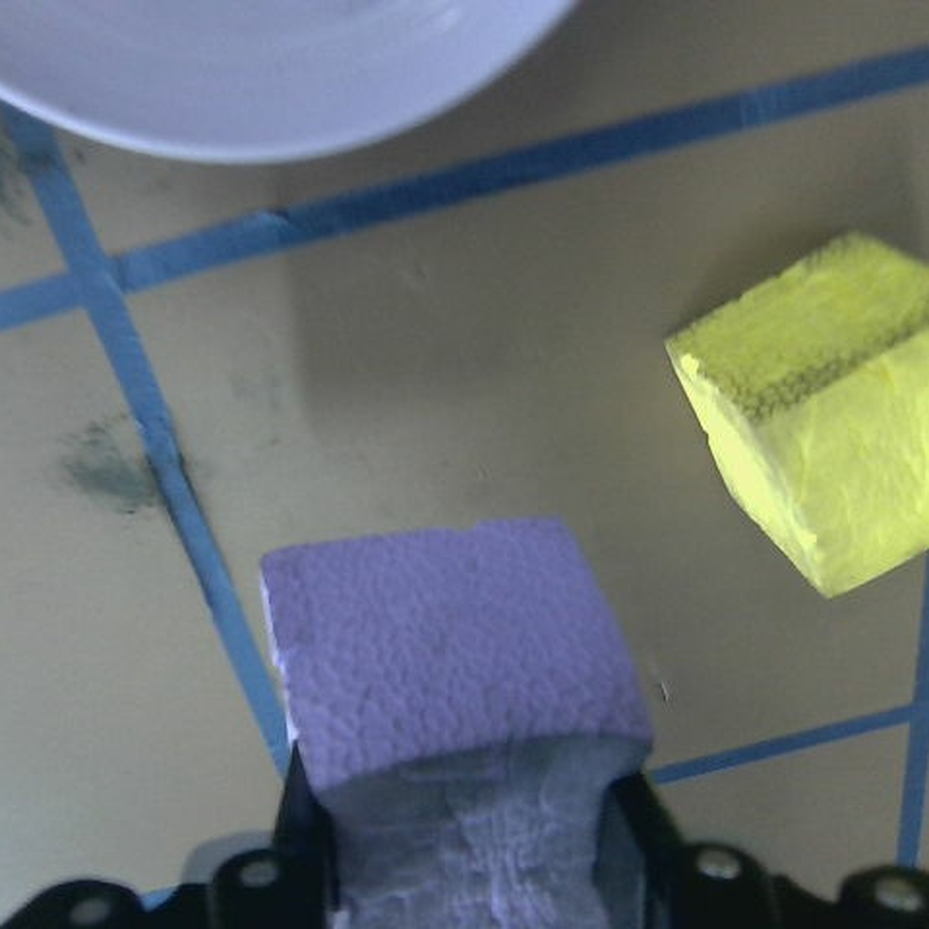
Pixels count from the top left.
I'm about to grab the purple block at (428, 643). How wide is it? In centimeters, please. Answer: That'd be about 5.5 cm.
